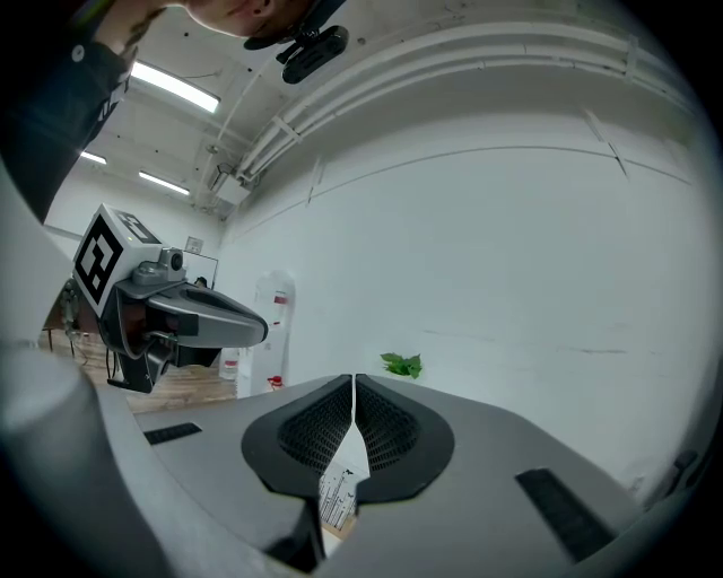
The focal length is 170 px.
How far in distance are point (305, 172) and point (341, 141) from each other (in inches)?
22.01

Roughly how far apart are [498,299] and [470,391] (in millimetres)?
407

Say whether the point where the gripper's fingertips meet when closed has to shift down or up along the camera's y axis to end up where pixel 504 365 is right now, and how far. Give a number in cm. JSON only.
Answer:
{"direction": "down", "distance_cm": 26.4}

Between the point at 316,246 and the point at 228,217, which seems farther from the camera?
the point at 228,217

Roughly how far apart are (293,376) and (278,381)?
12.6 cm

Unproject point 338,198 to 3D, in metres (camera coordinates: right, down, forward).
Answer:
(-0.191, -0.736, 1.311)

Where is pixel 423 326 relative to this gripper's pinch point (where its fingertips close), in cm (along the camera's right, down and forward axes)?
(29.7, 13.3, 66.5)

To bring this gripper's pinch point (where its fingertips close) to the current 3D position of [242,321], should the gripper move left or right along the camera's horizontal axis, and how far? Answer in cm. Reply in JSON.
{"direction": "left", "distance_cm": 10.6}

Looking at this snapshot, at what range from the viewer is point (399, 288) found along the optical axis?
87.6 centimetres

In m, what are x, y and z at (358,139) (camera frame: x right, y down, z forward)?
(-0.028, -1.457, 1.376)

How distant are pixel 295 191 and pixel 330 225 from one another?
98.2 cm

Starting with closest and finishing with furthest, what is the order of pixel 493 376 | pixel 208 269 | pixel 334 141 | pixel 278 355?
pixel 493 376, pixel 278 355, pixel 334 141, pixel 208 269

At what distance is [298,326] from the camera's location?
49.75 inches

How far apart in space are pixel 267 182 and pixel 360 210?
100.29 inches

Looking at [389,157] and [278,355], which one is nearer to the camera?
[389,157]

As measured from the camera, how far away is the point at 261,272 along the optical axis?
5.953 feet

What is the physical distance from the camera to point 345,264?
1.115m

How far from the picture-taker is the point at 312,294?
1243 mm

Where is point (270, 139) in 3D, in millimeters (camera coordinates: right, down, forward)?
(-998, -1627, 1398)

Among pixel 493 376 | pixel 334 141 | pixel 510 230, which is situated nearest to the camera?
pixel 493 376

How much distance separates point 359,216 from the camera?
1.133 meters

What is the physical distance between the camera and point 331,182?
1.424 m

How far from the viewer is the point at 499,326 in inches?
23.08

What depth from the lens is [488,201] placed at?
0.686 m

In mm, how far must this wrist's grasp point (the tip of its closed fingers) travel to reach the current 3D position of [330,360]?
1032

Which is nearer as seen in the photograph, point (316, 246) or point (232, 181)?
point (316, 246)

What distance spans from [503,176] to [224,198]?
4.146 m
